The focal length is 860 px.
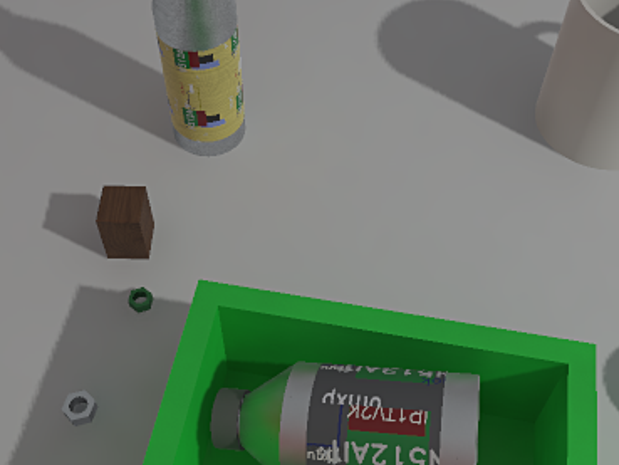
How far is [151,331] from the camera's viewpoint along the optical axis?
1.659 feet

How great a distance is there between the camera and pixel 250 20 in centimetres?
66.3

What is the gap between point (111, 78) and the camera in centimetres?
62.6

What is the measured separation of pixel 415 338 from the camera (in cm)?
42.0

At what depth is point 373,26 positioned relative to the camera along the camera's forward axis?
661mm

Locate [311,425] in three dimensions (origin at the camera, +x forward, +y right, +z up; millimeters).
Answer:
(390, 1, -88)

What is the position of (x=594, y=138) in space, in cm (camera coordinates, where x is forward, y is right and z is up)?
(56.0, 18.6, 6.1)

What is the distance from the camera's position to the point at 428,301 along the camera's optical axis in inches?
20.45

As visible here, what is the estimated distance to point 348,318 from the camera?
1.399 feet

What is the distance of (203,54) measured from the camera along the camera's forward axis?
20.03 inches

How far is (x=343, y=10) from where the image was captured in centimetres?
67.1
